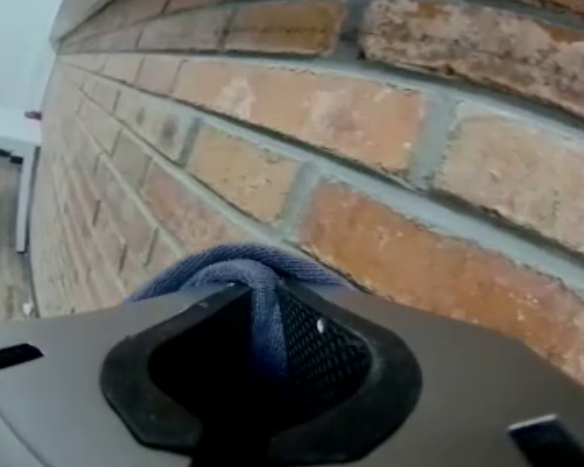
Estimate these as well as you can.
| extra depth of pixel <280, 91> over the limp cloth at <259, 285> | 5.6 cm. |
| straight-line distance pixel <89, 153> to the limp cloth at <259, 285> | 48.8 cm. |
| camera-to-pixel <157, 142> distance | 22.9 cm. |
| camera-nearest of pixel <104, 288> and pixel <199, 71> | Pixel <199, 71>. |
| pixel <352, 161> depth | 12.9 cm. |
